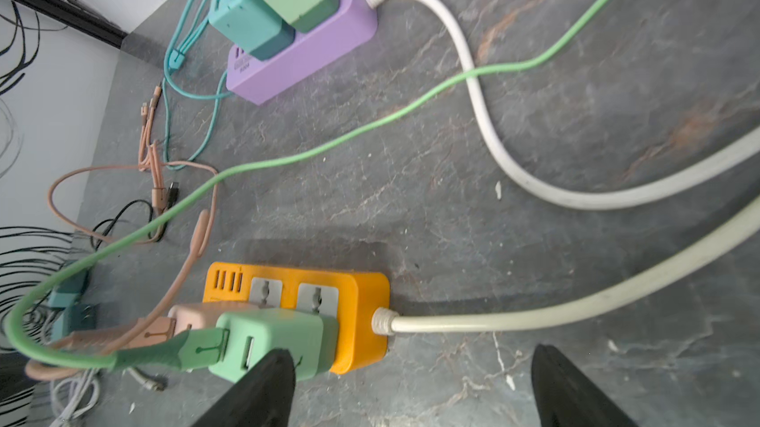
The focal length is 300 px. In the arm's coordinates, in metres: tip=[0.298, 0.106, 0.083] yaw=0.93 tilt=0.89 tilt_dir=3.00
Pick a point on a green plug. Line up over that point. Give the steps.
Green plug: at (194, 349)
Where the gripper would land: (475, 332)
Gap right in the picture ≈ -0.094 m
Gap up in the picture ≈ -0.003 m
Picture right, in the arm's axes = (cos(yaw), sin(yaw)) = (cos(0.93), sin(0.93)) = (0.598, 0.802)
Picture up, in the arm's axes = (-sin(yaw), cos(yaw)) = (-0.802, 0.598)
Move = gap right × picture right + gap up × picture up = -0.094 × (0.598, 0.802) + (-0.003) × (-0.802, 0.598) = (-0.054, -0.077) m
Target = tip + move = (0.298, 0.106) + (-0.054, -0.077) = (0.244, 0.029) m
Distance to move = √((-0.054)² + (-0.077)²) = 0.094 m
Lined up already (within 0.02 m)? 0.094 ≥ 0.02, so no
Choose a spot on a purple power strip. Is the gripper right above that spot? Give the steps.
Purple power strip: at (256, 80)
Where the gripper would land: (475, 332)
Gap right in the picture ≈ -0.186 m
Gap up in the picture ≈ 0.192 m
Picture right, in the arm's axes = (cos(yaw), sin(yaw)) = (cos(0.93), sin(0.93)) = (0.598, 0.802)
Picture up, in the arm's axes = (-sin(yaw), cos(yaw)) = (-0.802, 0.598)
Move = gap right × picture right + gap up × picture up = -0.186 × (0.598, 0.802) + 0.192 × (-0.802, 0.598) = (-0.265, -0.034) m
Target = tip + move = (0.298, 0.106) + (-0.265, -0.034) = (0.033, 0.072) m
Distance to move = √((-0.265)² + (-0.034)²) = 0.267 m
Lined up (within 0.02 m)? 0.267 ≥ 0.02, so no
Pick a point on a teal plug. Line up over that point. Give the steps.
Teal plug: at (241, 17)
Where the gripper would land: (475, 332)
Gap right in the picture ≈ -0.139 m
Gap up in the picture ≈ 0.196 m
Picture right, in the arm's axes = (cos(yaw), sin(yaw)) = (cos(0.93), sin(0.93)) = (0.598, 0.802)
Picture up, in the arm's axes = (-sin(yaw), cos(yaw)) = (-0.802, 0.598)
Move = gap right × picture right + gap up × picture up = -0.139 × (0.598, 0.802) + 0.196 × (-0.802, 0.598) = (-0.240, 0.006) m
Target = tip + move = (0.298, 0.106) + (-0.240, 0.006) = (0.058, 0.112) m
Distance to move = √((-0.240)² + 0.006²) = 0.240 m
Lined up already (within 0.02 m)? 0.240 ≥ 0.02, so no
